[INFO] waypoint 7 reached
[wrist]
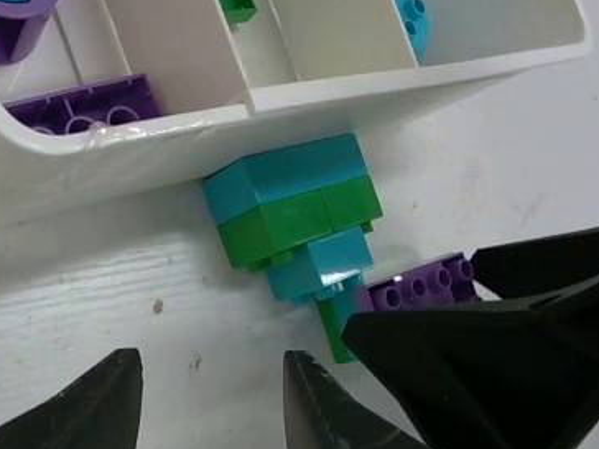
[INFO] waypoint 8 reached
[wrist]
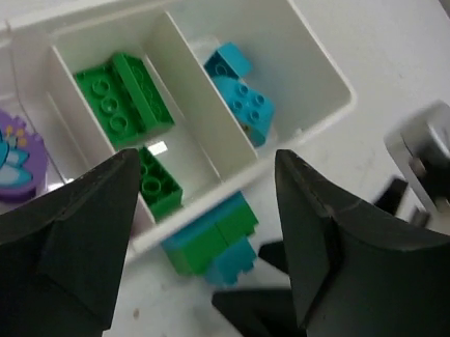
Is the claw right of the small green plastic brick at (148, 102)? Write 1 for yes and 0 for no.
1

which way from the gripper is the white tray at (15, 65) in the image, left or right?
left

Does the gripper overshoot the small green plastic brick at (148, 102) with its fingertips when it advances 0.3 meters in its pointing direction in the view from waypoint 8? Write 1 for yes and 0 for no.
1

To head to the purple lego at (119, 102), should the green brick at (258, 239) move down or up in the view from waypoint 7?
up

